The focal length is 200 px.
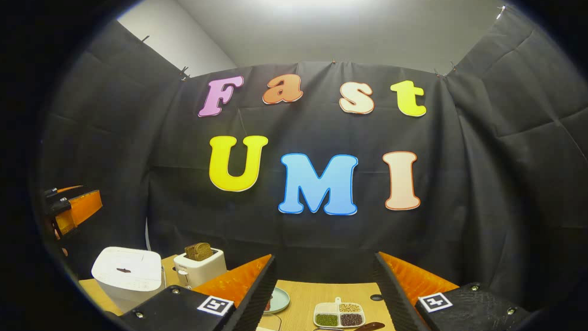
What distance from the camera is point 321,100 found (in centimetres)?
92.1

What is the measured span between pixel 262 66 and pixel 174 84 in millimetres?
704

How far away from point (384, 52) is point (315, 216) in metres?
2.309

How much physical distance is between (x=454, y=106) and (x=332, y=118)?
0.702 meters

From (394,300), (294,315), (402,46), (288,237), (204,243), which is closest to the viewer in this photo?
(394,300)

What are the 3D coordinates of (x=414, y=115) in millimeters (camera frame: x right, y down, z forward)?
(591, -300, 788)

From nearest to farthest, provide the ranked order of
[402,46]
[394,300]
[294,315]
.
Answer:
[394,300]
[294,315]
[402,46]

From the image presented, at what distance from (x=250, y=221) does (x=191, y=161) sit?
0.501m

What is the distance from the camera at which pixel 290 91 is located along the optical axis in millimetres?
972

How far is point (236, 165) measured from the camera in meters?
0.904

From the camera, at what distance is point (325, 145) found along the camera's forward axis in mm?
850

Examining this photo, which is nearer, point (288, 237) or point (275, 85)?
point (288, 237)

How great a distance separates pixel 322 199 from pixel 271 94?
0.681m

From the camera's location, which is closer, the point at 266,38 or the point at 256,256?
the point at 256,256

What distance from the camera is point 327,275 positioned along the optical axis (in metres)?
0.694

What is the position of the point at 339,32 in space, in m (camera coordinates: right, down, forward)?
(0.438, -1.771, 1.650)

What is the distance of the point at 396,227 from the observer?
2.238 ft

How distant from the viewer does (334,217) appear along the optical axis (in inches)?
29.92

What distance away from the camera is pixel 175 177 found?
95.3cm

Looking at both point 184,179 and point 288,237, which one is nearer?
point 288,237

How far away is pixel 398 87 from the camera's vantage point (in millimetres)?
855

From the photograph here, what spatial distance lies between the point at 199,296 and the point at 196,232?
0.984 meters

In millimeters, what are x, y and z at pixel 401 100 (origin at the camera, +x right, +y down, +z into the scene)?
(543, -395, 828)
